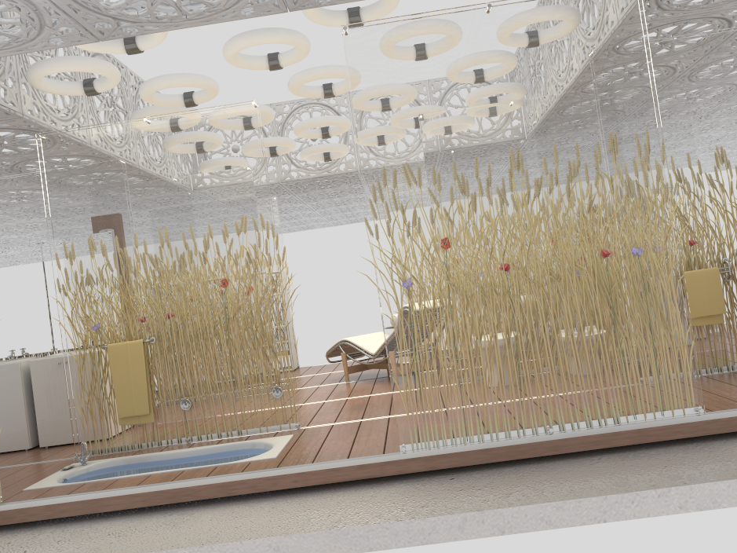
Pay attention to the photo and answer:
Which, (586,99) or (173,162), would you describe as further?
(173,162)

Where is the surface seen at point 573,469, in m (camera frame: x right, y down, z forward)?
(1.16, 1.09, 3.93)

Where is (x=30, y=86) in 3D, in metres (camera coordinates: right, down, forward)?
(-2.87, -1.61, 5.92)

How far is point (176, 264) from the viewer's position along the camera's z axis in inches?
217

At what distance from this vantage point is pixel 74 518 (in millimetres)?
4389

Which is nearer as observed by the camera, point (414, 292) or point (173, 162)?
point (414, 292)

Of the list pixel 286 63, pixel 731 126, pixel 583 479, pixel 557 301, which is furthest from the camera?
pixel 286 63

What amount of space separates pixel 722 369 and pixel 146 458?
4.40m

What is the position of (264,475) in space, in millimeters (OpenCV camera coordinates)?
(-624, 1199, 4214)

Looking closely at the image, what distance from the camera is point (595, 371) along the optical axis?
13.4 ft

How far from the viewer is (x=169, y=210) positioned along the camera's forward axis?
5.53m

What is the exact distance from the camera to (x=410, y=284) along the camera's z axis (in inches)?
164

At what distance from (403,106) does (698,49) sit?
105 inches

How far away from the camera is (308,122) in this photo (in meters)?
8.18

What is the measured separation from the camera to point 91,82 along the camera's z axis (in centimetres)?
593

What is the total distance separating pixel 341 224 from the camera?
17703mm

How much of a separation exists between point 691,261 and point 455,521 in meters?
3.05

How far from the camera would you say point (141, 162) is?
5.55 m

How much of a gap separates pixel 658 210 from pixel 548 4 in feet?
4.58

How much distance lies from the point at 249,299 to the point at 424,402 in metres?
1.92

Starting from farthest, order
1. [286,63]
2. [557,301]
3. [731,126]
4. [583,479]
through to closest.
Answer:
1. [286,63]
2. [731,126]
3. [557,301]
4. [583,479]

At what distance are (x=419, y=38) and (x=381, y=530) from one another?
9.18 ft

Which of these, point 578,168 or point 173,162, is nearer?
point 578,168
